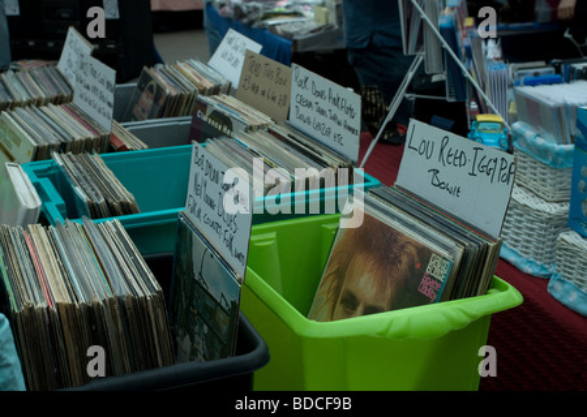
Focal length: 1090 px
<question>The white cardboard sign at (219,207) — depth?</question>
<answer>Approx. 2.09 meters.</answer>
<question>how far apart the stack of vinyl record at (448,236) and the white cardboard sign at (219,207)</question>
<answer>Approx. 0.46 meters.</answer>
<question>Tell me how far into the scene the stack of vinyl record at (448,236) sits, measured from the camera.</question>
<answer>Approx. 2.16 meters.</answer>
